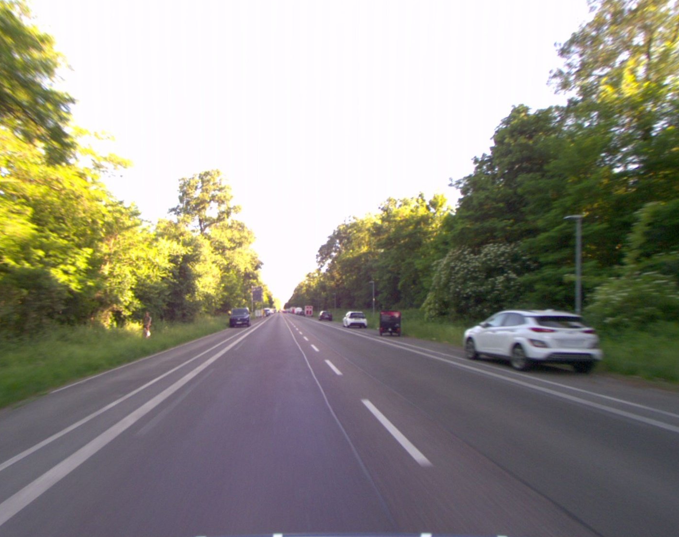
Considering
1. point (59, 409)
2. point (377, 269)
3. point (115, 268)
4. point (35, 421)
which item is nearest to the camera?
point (35, 421)

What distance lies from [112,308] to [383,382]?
863 inches

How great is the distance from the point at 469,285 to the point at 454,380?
59.5 ft

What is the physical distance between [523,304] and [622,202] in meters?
7.77

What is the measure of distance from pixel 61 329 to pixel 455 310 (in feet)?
85.0

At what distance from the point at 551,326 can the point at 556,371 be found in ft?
7.67

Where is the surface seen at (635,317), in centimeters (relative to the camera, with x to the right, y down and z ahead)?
(1068, 192, 1778)

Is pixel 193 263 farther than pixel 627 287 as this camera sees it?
Yes

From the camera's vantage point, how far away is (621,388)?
10.3 meters

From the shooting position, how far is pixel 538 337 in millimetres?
11236

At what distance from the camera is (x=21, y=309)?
15674mm

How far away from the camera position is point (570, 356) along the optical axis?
1098 centimetres

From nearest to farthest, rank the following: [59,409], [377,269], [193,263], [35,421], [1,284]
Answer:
[35,421] < [59,409] < [1,284] < [193,263] < [377,269]

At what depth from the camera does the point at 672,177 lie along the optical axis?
24.4 metres

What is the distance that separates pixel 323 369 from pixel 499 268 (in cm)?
1839

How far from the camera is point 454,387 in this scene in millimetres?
9493

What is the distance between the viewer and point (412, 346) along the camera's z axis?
20140mm

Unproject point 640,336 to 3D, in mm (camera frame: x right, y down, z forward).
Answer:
(10504, 2501, 17113)

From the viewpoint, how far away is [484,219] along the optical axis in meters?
31.3

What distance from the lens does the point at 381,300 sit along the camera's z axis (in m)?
69.5

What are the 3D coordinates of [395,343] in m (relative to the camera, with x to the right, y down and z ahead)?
(2.58, 3.69, 21.58)

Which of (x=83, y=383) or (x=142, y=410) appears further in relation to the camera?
(x=83, y=383)

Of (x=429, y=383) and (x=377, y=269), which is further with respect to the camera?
(x=377, y=269)
